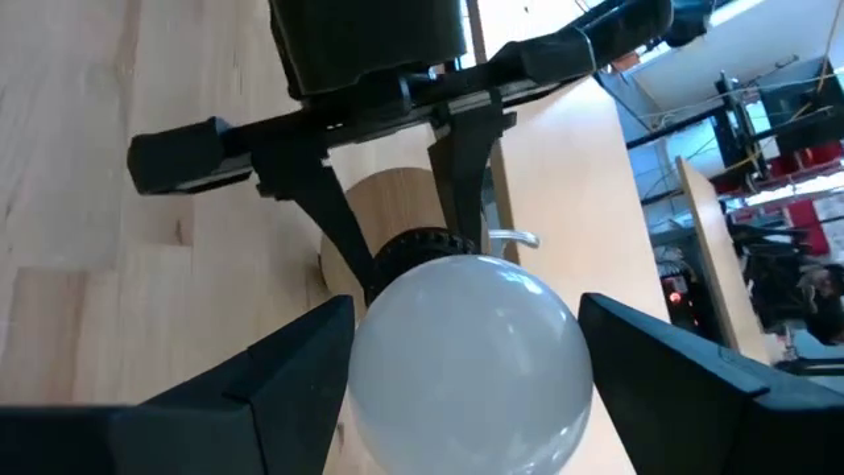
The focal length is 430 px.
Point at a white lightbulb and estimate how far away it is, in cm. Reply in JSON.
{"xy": [470, 345], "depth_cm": 8.8}
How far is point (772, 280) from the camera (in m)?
2.912
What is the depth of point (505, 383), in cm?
8.6
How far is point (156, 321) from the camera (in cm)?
26.4
